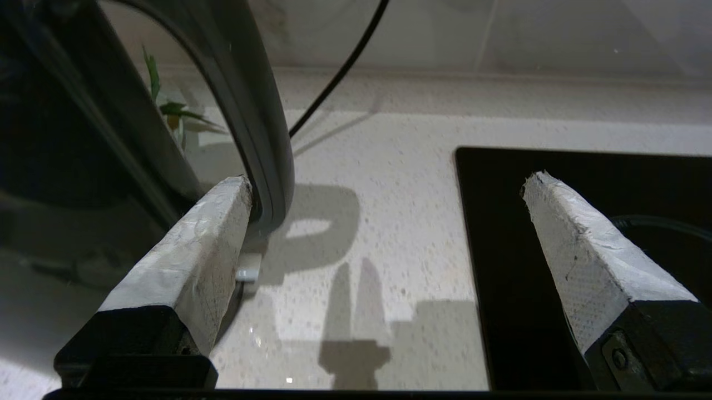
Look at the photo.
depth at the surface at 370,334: 261 millimetres
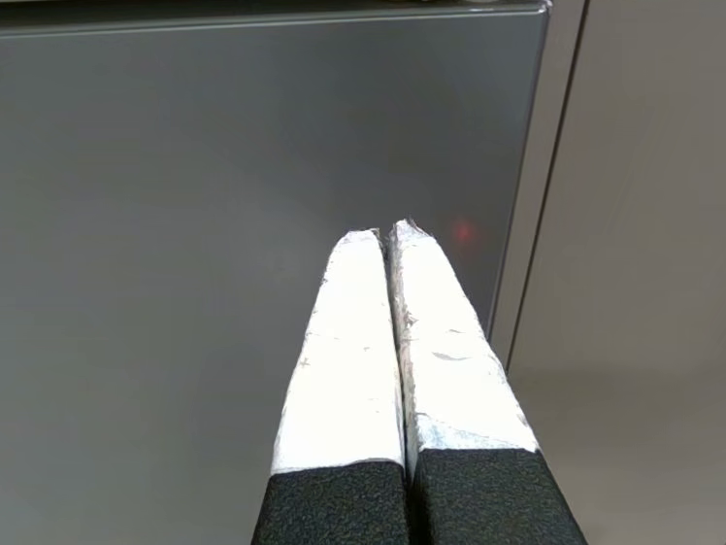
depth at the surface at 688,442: 623 millimetres
